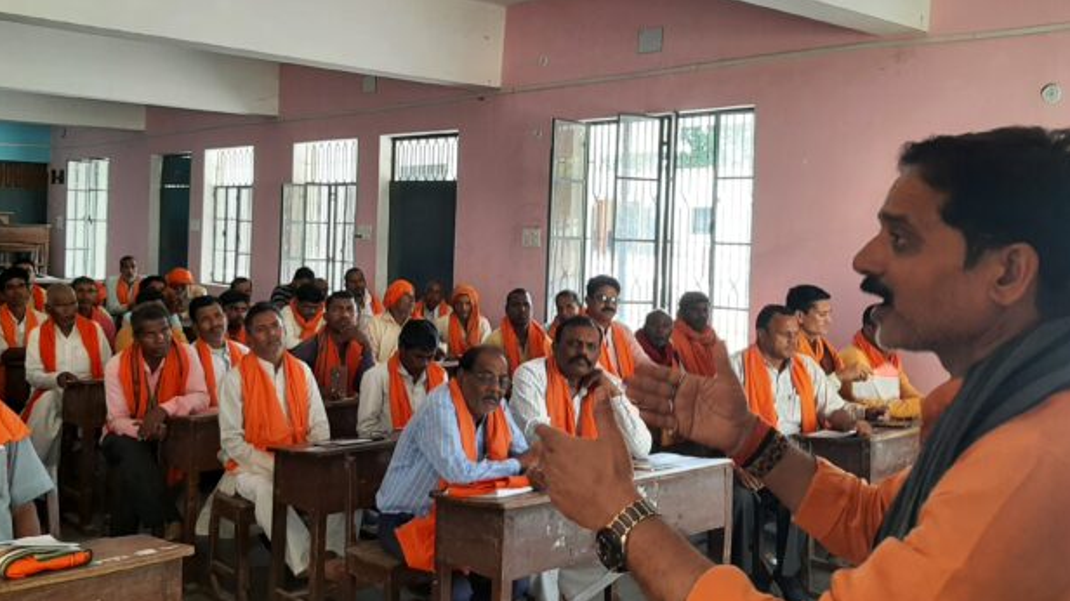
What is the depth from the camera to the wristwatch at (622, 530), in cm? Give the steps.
Opposite edges: (642, 496), (604, 567)
True size across the line of sight ≈ 7.7 cm
Apparent size = √((642 - 604)² + (567 - 496)²) = 81 px
Focal length ≈ 1000 px
Distance from the camera = focal length × true size / apparent size = 1000 × 7.7 / 81 = 95.1 cm
